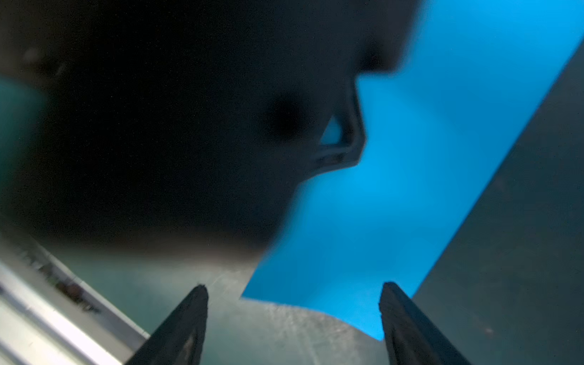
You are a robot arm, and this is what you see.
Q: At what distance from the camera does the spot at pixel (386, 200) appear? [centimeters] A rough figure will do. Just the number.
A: 14
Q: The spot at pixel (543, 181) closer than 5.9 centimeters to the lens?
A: no
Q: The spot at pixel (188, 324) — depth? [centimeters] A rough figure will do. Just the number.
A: 8
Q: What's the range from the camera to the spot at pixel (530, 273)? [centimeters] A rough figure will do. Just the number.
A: 14
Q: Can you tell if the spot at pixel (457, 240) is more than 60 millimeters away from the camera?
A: yes
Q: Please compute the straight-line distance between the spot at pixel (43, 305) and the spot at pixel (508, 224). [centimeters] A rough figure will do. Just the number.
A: 29
